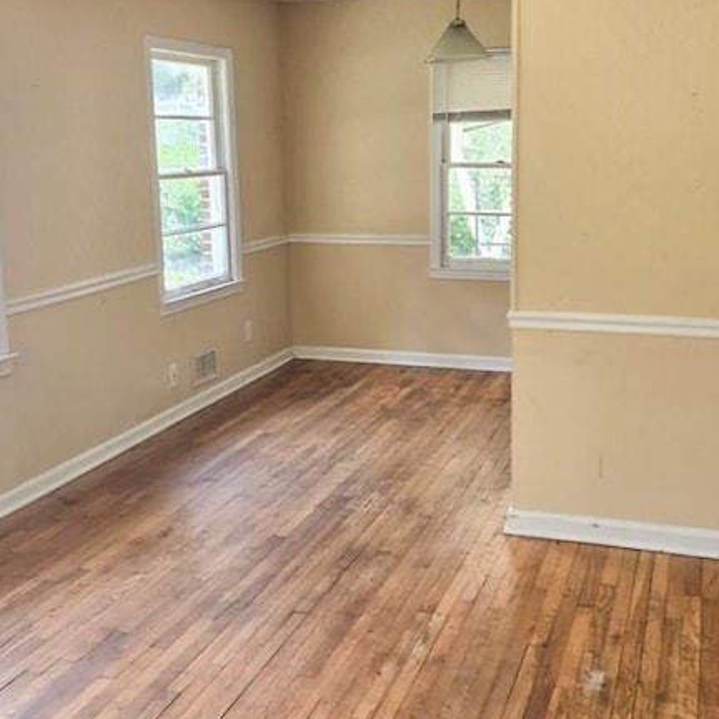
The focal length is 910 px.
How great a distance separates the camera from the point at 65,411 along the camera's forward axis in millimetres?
4288

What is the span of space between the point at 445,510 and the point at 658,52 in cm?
200

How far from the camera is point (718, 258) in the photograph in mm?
3112

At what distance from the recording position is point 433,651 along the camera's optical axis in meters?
2.79

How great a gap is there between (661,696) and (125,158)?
11.3ft

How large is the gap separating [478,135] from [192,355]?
90.7 inches

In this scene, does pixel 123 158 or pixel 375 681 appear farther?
pixel 123 158

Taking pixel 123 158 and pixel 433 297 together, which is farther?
pixel 433 297

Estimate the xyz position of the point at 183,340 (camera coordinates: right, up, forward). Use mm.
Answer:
(-984, 112, 5205)

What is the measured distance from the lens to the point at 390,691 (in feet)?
8.52

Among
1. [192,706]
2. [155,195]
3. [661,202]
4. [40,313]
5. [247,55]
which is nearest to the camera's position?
[192,706]

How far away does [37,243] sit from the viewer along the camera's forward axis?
158 inches

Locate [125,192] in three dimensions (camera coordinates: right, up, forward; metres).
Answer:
(-1.16, 0.83, 4.57)

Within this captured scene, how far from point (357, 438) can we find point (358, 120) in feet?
7.78

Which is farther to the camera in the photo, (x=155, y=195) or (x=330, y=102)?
(x=330, y=102)

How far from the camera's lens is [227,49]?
5418mm

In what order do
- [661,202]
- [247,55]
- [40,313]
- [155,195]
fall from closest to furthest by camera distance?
[661,202] → [40,313] → [155,195] → [247,55]

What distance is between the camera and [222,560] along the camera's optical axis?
3.47m

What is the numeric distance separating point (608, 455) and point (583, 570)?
1.45 ft

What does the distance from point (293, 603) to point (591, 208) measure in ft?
5.68

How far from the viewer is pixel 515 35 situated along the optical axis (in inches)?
126

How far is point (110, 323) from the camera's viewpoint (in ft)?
15.0

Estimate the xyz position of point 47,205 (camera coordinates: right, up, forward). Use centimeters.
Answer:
(-136, 68, 405)
